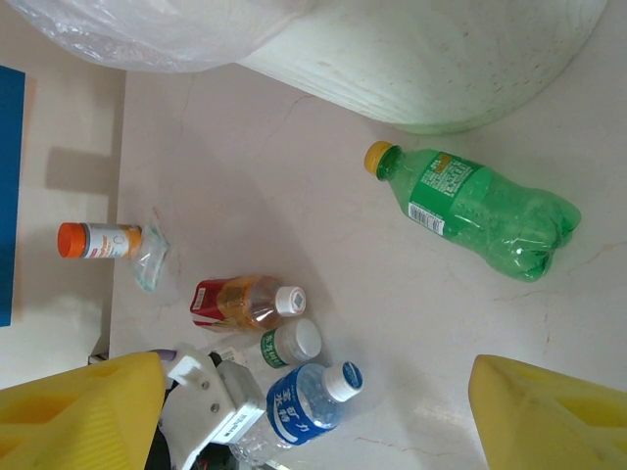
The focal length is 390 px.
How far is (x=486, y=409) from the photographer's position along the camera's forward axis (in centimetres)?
8.6

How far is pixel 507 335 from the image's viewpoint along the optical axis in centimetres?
29.3

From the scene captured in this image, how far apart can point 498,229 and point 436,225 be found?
1.69 inches

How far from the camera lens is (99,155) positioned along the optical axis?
0.722m

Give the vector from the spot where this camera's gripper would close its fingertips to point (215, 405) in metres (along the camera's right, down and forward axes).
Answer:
(-0.066, 0.081, 0.163)

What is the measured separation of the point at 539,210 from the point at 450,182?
0.189 feet

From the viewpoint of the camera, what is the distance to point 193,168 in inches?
21.53

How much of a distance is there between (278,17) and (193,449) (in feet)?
0.855

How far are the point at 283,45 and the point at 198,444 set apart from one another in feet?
0.808

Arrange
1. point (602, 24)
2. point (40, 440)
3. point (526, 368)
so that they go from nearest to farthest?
1. point (40, 440)
2. point (526, 368)
3. point (602, 24)

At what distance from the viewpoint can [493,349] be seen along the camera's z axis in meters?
0.299

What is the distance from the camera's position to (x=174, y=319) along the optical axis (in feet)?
1.837

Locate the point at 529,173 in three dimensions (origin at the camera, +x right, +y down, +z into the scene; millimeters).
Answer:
(164, -46, 288)

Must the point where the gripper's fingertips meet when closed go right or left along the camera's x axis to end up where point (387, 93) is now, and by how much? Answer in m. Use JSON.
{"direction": "right", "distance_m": 0.043}

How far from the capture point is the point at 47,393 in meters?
0.071

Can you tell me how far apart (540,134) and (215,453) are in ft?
1.604

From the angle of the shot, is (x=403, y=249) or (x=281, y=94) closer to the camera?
(x=403, y=249)

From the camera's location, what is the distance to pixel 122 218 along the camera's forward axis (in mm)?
665

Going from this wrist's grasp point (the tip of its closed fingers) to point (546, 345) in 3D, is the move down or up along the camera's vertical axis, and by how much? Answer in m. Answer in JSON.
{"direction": "down", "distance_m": 0.047}

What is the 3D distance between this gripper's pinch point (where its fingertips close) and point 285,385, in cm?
28.0

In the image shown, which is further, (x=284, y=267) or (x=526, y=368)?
(x=284, y=267)

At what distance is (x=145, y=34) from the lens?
5.00 inches

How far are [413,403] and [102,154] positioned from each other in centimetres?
69.4

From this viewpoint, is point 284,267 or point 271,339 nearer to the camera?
point 271,339

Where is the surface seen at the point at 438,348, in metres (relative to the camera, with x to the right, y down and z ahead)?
(0.108, 0.096, 0.325)

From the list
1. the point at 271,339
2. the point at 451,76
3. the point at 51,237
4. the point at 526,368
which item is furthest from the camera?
the point at 51,237

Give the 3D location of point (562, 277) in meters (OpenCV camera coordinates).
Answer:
(0.180, 0.030, 0.273)
